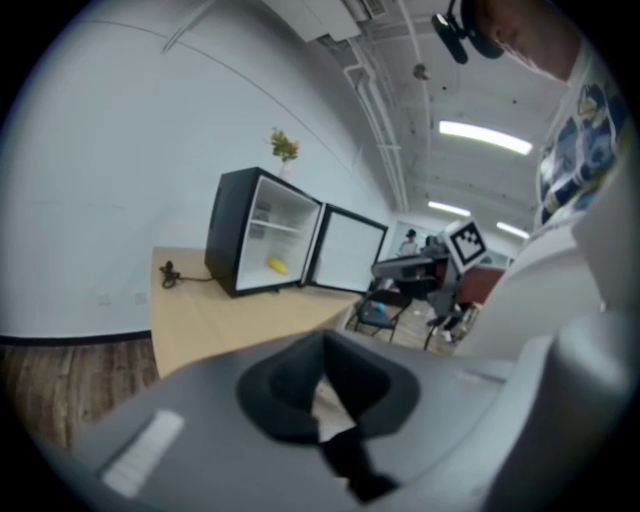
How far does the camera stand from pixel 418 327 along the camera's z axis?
2.317 metres

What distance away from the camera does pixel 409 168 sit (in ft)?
11.966

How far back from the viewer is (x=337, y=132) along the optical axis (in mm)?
1741

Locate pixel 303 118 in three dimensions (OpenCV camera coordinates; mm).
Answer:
(-190, -1457, 1254)

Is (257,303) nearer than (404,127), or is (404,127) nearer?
(257,303)

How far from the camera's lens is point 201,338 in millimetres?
292

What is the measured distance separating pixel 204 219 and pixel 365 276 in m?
1.145

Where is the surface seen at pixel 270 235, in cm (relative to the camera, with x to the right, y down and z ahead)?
(-28.5, -11.7, 81.3)

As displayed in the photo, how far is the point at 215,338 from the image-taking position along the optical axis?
314 millimetres

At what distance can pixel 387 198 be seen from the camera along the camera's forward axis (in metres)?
4.547

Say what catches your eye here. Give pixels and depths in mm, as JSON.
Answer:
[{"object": "corn", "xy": [278, 265], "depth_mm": 792}]

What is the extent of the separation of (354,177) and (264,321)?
2.666 metres

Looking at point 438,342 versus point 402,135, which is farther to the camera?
point 402,135

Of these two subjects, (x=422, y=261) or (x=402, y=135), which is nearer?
(x=422, y=261)

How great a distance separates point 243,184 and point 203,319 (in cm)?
45.1

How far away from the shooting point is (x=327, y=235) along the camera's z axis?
771 mm

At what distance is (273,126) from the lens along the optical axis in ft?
3.450

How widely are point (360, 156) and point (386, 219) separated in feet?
10.257
